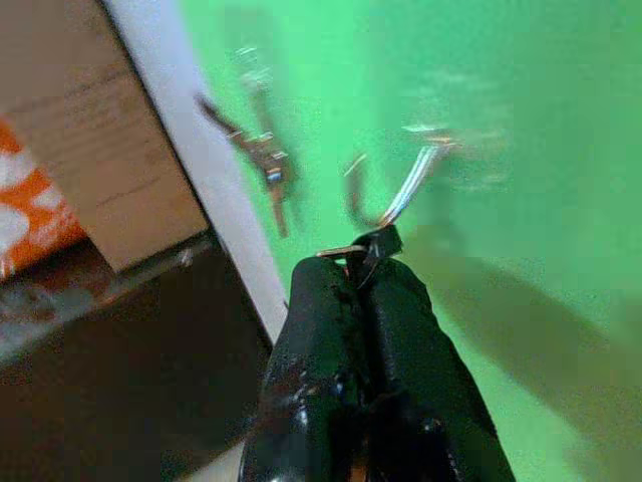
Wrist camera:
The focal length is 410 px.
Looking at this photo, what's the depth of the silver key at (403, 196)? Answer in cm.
9.8
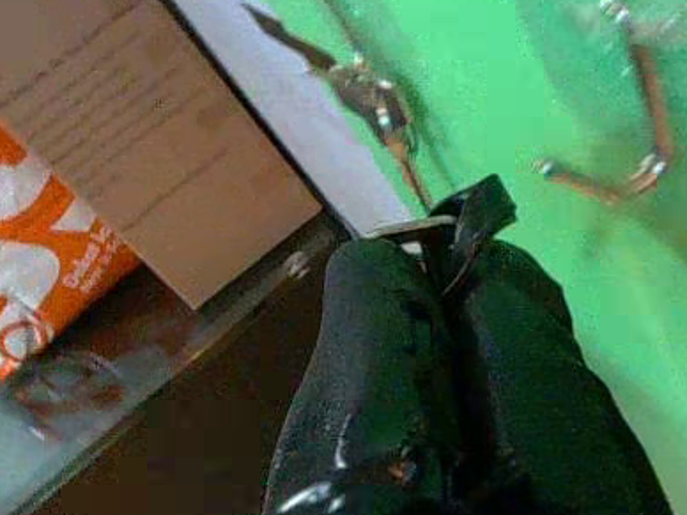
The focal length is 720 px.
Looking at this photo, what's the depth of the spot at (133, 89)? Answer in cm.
56.1
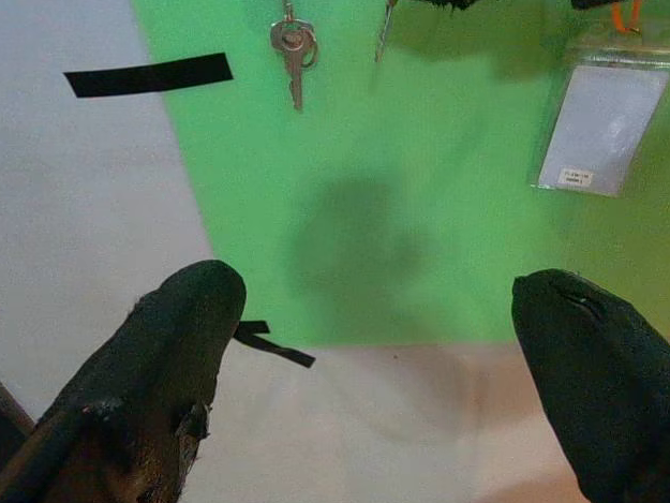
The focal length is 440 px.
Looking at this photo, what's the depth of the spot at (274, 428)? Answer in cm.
47.9
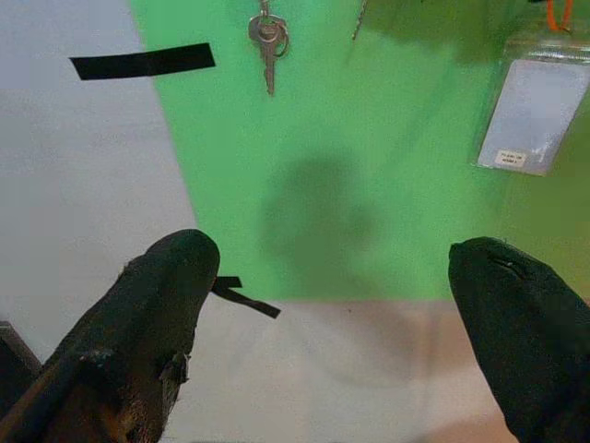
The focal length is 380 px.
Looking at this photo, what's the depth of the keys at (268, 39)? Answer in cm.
25.4
